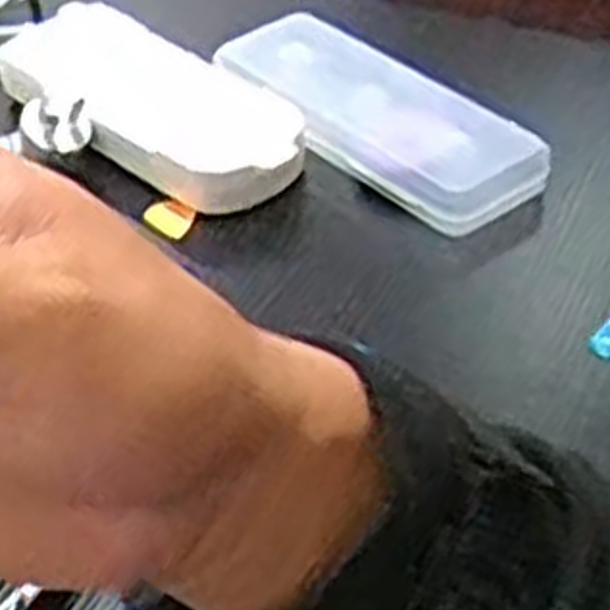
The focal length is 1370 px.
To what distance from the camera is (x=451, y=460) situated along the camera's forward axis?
28.8cm

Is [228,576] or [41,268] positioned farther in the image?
[228,576]

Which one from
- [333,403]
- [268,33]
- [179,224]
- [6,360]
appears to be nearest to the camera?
[6,360]

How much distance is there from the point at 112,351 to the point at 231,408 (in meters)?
0.03

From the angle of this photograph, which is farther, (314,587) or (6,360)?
(314,587)

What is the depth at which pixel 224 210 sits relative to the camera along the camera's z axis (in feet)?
2.18

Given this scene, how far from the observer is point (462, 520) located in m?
0.29

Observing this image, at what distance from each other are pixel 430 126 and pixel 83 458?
0.49 m

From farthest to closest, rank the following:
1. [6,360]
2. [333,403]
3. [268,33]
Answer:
[268,33]
[333,403]
[6,360]

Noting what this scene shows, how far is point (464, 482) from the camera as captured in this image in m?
0.29

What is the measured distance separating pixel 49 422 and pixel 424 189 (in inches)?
17.80

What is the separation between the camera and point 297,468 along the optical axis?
0.26 metres

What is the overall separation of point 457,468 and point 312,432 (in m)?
0.04

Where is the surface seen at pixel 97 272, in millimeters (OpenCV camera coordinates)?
(-34, -5, 222)

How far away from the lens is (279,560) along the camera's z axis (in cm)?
26.9

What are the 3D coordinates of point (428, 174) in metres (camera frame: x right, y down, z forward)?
(0.059, -0.062, 0.652)

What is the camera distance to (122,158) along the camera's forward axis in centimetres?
68.4

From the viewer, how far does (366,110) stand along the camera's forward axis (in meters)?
0.69

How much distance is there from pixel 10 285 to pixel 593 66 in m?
0.64

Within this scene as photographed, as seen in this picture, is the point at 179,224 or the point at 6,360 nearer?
the point at 6,360

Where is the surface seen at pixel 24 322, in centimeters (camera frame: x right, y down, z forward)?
(-4.3, 0.3, 20.7)

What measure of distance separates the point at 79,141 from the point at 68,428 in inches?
18.98

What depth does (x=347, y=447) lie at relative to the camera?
26.9 centimetres
